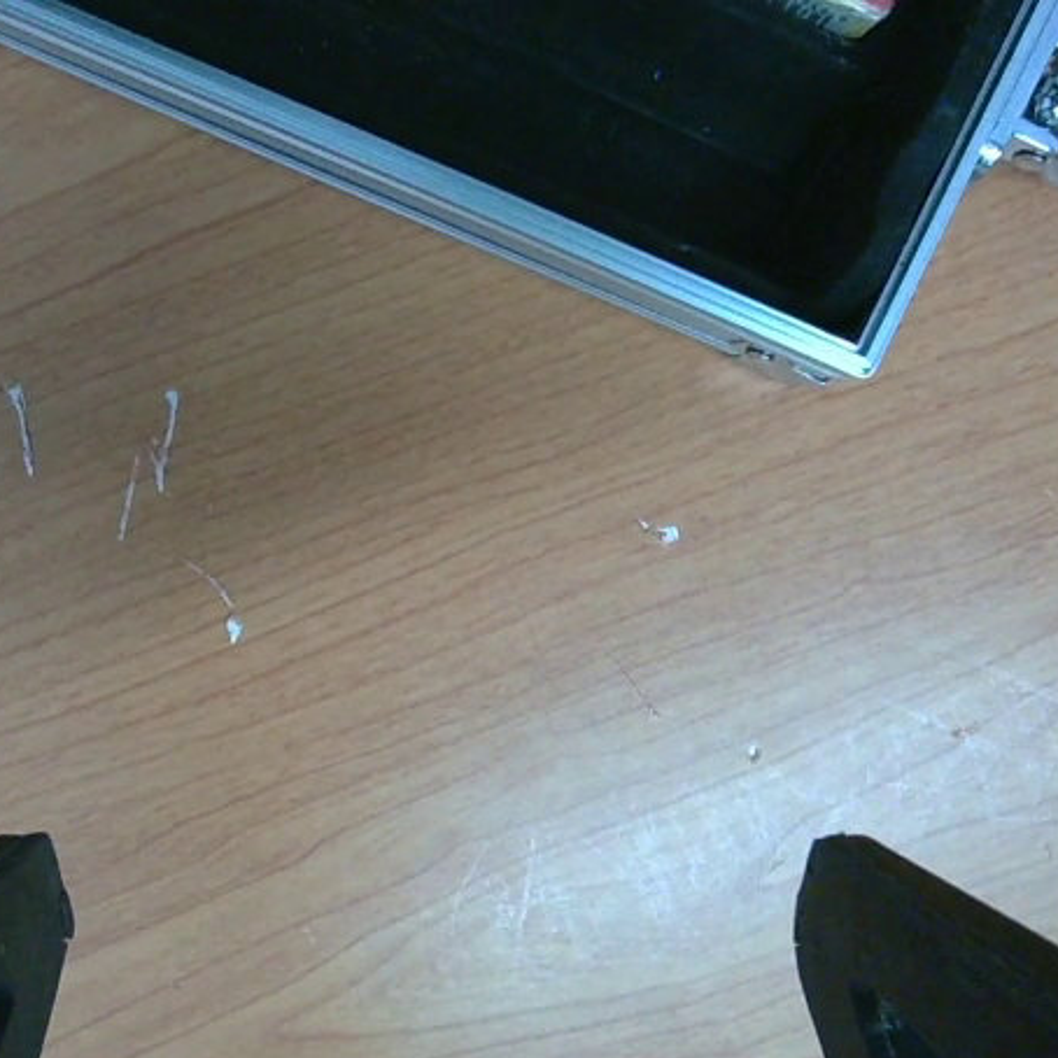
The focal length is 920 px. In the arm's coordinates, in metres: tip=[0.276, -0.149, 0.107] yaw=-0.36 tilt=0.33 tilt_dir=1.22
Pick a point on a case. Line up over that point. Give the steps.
Case: pixel (742, 173)
Going straight down, the gripper lands at: (433, 682)
Offset right in the image ≈ 0.058 m
Offset up in the image ≈ 0.099 m
Image right, in the arm's axes = (cos(yaw), sin(yaw)) = (cos(-0.36), sin(-0.36)) = (0.936, -0.352)
Image up, in the arm's axes = (-sin(yaw), cos(yaw)) = (0.352, 0.936)
Move = offset right × image right + offset up × image up = 0.058 × (0.936, -0.352) + 0.099 × (0.352, 0.936) = (0.089, 0.072) m
Target = tip + move = (0.276, -0.149) + (0.089, 0.072) = (0.365, -0.077) m
Length of the move = √(0.089² + 0.072²) = 0.114 m
Lined up before the move (within 0.02 m)? 0.114 ≥ 0.02, so no
